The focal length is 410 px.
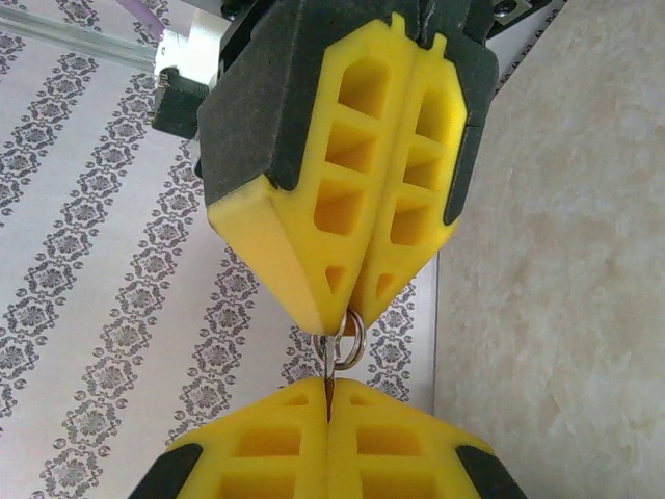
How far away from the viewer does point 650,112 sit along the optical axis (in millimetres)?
357

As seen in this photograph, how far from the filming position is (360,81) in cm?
8.0

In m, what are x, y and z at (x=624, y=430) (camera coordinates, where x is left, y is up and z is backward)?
(-0.229, -0.136, -0.310)

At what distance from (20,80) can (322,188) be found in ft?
2.995

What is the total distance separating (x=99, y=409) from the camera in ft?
1.807

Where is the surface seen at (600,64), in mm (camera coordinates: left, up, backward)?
(-297, 203, -437)

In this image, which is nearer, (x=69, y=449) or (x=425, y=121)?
(x=425, y=121)

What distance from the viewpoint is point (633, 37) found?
1.311ft

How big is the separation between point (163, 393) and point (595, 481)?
1.677 feet

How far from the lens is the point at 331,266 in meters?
0.084

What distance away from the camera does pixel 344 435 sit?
6.8 cm

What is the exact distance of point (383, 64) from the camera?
0.075 metres

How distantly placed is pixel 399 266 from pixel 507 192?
20.99 inches

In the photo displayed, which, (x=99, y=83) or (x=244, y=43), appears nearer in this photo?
(x=244, y=43)

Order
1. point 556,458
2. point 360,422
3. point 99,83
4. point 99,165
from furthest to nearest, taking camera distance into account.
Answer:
point 99,83
point 99,165
point 556,458
point 360,422

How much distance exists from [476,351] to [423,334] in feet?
0.485

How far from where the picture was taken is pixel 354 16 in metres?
0.070

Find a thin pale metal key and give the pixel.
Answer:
(333, 360)
